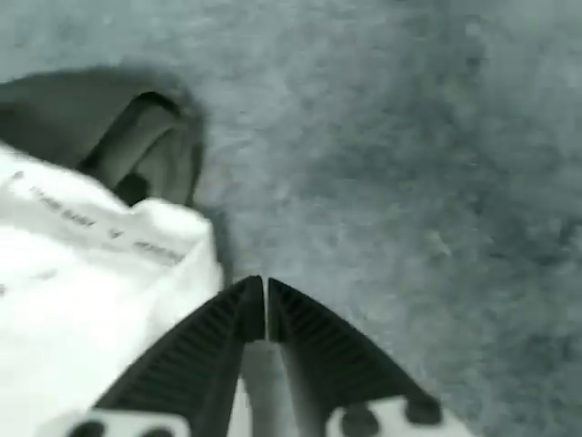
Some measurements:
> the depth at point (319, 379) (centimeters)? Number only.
8.9
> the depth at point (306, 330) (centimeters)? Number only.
10.7
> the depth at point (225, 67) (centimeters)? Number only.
18.1
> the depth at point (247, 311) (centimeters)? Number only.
11.9
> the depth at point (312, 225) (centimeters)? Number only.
18.5
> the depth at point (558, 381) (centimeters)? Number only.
18.3
